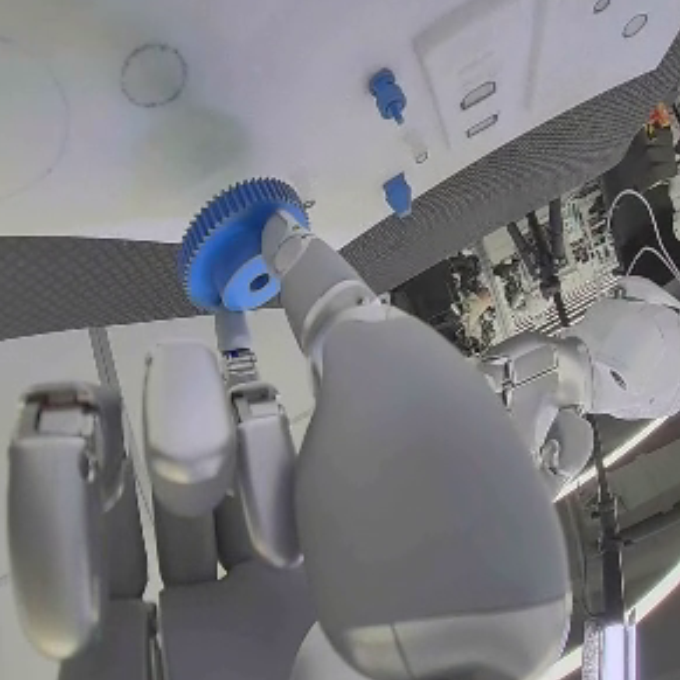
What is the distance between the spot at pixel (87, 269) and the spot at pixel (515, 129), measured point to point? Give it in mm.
329mm.
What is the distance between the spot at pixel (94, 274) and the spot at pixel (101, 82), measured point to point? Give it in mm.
133mm.
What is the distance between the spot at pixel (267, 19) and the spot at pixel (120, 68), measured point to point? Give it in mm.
51mm.
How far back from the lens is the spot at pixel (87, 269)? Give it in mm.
161mm.
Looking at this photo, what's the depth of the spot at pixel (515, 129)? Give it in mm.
222mm.
